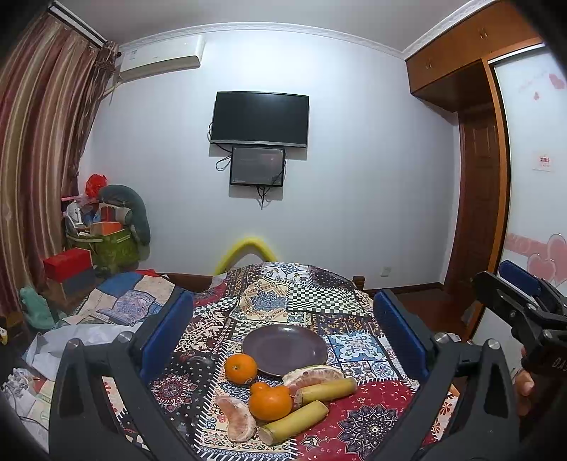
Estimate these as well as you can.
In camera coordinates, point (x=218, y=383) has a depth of 0.3 m.
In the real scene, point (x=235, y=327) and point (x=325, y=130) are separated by 1.6 m, point to point.
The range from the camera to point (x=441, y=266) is 2.0 m.
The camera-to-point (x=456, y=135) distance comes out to 1.7 m.
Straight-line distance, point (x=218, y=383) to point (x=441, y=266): 2.6 m.
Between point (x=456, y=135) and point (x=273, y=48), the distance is 2.1 m.
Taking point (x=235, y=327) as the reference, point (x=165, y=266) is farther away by 1.1 m.
